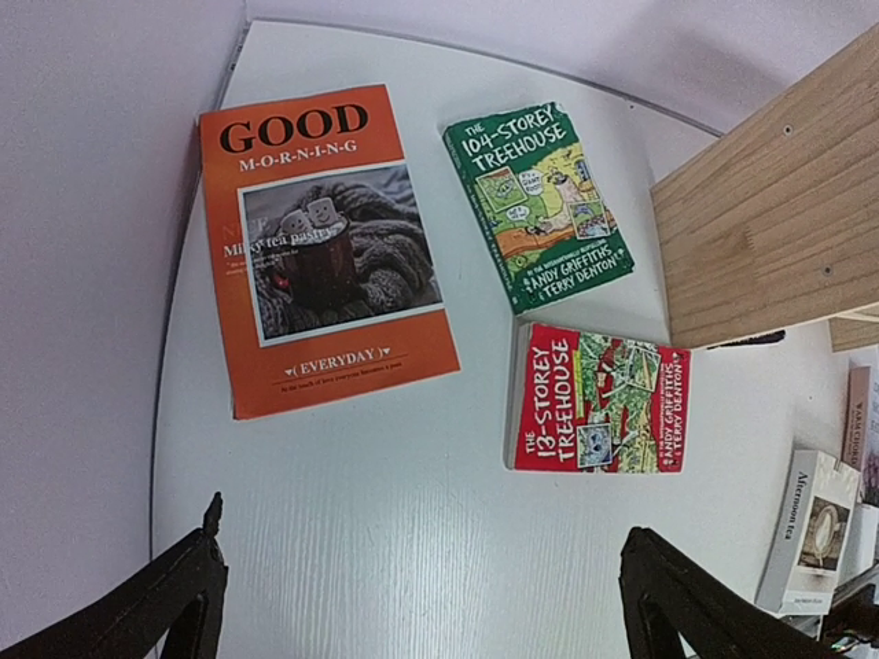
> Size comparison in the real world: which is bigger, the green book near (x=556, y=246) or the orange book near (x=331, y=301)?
orange book
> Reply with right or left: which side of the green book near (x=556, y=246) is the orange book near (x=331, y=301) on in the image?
left
